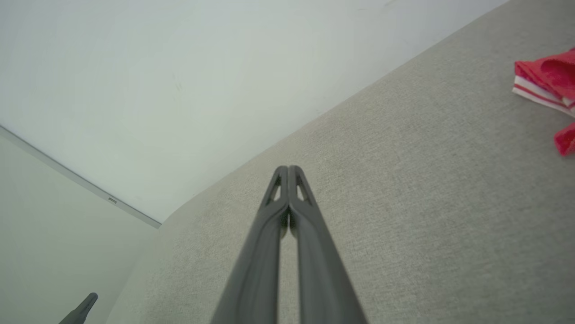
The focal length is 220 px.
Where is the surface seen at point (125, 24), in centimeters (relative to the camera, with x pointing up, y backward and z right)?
(35.5, -56.0, -42.1)

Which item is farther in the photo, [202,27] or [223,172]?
[223,172]

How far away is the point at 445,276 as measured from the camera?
157 millimetres

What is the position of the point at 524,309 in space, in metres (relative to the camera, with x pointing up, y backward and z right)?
(-0.091, -0.123, 0.145)

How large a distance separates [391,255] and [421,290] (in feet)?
0.107

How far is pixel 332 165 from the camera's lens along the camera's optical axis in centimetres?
31.4

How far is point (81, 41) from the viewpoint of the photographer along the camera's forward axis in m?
0.598

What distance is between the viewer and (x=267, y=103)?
2.136 ft

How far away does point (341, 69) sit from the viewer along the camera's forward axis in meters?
0.572

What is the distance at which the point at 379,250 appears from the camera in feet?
0.647

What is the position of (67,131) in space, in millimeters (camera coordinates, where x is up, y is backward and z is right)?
(107, -811, -834)

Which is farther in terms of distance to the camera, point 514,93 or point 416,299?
point 514,93

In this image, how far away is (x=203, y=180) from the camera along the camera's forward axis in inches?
34.67

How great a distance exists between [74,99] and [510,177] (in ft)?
3.522

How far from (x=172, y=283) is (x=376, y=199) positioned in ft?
1.254

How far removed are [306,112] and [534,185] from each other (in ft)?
1.769

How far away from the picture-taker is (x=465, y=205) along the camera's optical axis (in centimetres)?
17.7

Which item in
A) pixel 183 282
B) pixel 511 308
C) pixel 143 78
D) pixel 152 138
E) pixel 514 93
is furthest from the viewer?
pixel 152 138

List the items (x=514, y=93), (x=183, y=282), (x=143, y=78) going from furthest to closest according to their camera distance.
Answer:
(x=143, y=78) → (x=183, y=282) → (x=514, y=93)

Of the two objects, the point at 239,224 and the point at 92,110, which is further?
the point at 92,110

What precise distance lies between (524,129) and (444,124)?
6.7cm

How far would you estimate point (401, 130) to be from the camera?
274 mm

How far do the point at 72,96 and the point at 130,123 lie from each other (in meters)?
0.204
